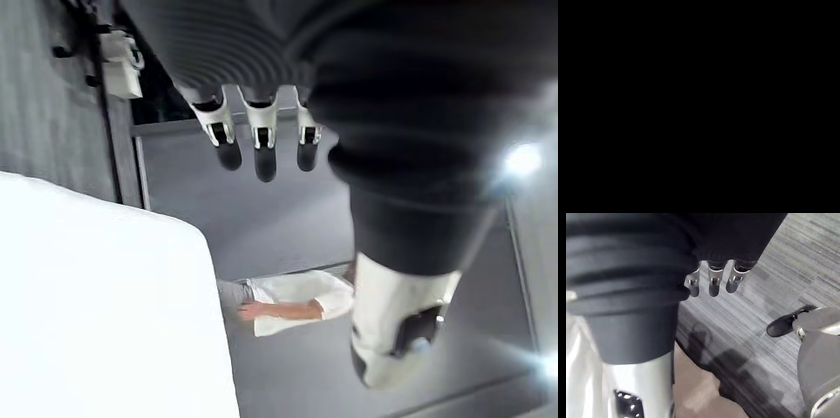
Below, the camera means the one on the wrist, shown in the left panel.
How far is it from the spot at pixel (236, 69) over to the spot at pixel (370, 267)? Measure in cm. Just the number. 6.3
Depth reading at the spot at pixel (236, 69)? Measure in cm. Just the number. 6.8
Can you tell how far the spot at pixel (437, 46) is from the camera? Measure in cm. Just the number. 4.0
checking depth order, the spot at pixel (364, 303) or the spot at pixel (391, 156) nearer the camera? spot at pixel (391, 156)
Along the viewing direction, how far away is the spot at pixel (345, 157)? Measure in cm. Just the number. 6.1
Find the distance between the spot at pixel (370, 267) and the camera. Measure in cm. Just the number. 7.2
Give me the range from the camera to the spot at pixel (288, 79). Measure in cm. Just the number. 6.5
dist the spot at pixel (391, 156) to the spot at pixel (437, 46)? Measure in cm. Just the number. 2.1
